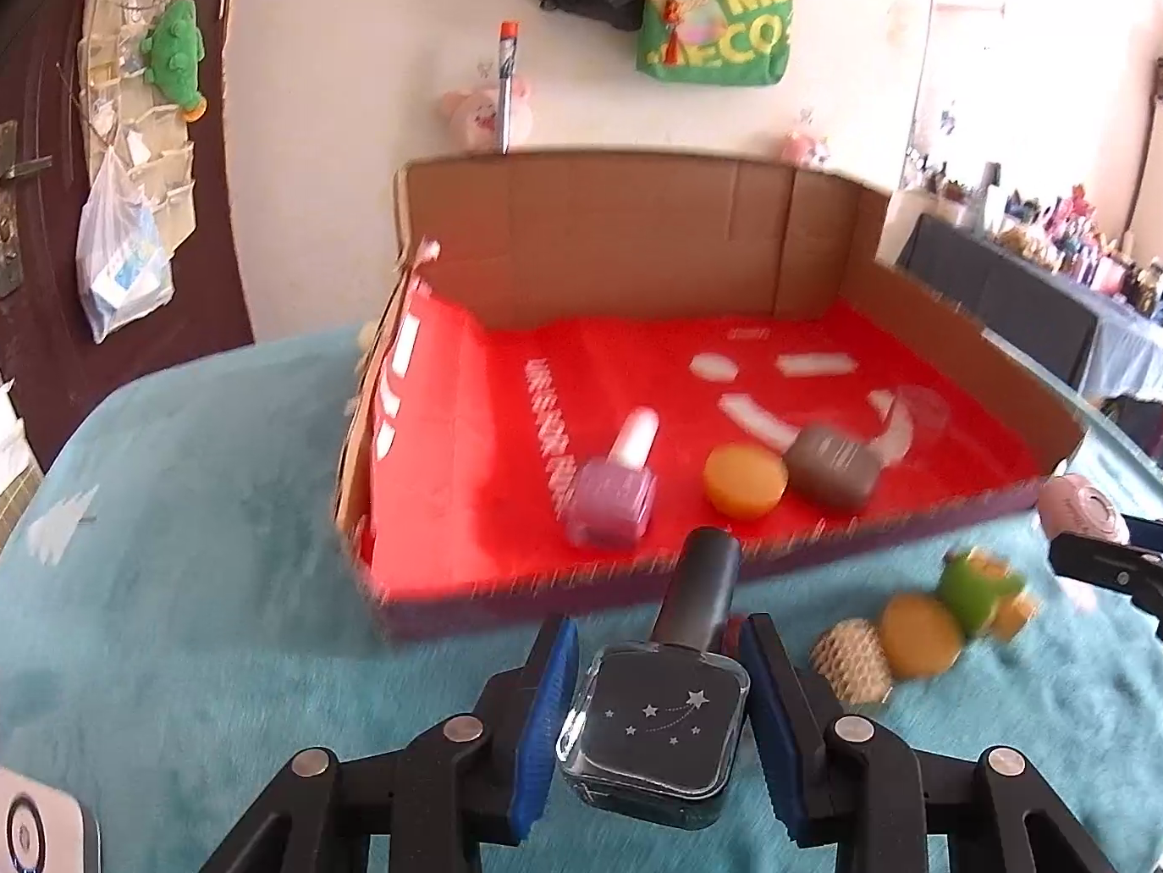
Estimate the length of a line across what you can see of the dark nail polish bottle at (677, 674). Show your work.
Real span: about 3.0 cm
Edge pixels: (602, 653), (747, 694)
Span in the image = sqrt((747 - 602)^2 + (694 - 653)^2) = 151 px
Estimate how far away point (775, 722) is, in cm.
8.2
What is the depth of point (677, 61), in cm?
75.7
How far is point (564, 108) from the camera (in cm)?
88.8
